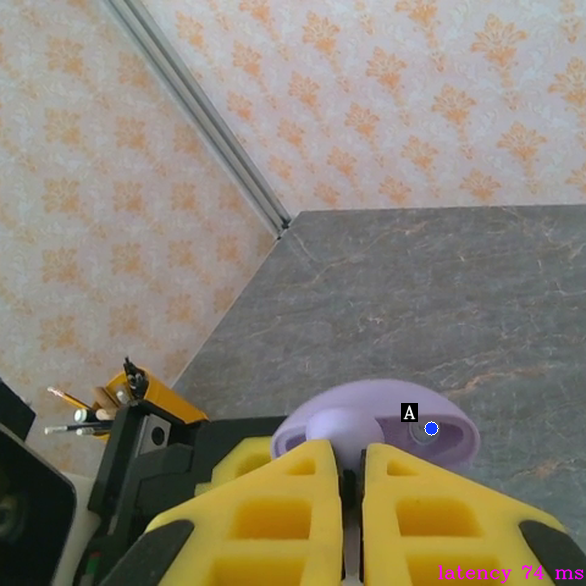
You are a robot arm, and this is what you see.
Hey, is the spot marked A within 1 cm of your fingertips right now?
No.

